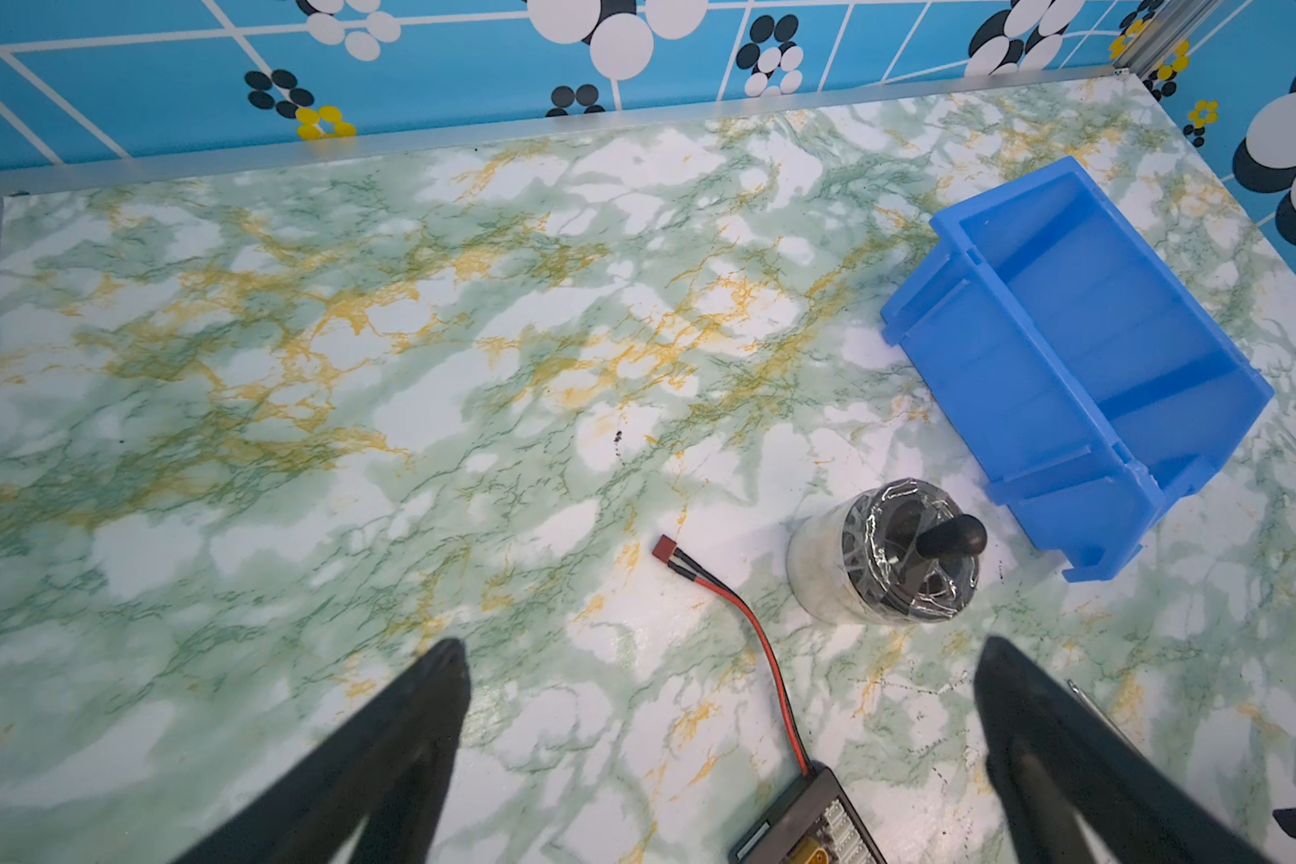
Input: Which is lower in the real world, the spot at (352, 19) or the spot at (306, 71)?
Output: It's the spot at (306, 71).
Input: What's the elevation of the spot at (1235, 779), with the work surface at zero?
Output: It's 0.000 metres up.
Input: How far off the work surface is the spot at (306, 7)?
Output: It's 0.074 metres up.
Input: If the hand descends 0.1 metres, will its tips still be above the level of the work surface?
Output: Yes
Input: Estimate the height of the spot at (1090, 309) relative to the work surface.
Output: It's 0.057 metres up.
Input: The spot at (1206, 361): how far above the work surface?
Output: Its height is 0.095 metres.
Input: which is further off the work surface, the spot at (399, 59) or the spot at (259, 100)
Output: It's the spot at (399, 59).
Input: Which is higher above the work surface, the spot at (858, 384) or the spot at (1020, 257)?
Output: The spot at (1020, 257) is higher.
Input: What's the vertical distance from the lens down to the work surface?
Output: The camera is at 0.343 metres.
